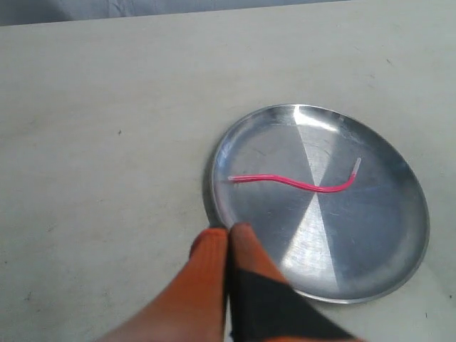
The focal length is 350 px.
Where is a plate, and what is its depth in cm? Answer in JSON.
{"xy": [347, 246], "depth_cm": 38.7}
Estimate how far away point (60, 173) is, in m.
0.396
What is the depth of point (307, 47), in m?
0.594
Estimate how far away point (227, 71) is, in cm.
53.3
